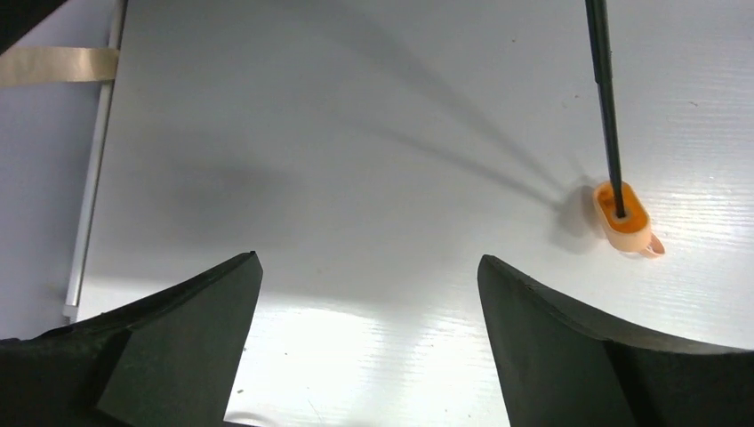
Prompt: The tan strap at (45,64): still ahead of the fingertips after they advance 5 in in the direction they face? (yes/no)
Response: Yes.

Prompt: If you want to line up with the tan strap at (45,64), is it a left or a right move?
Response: Left.

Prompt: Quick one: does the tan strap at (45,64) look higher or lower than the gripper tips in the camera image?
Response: Higher.

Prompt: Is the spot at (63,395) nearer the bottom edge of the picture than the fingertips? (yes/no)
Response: Yes.

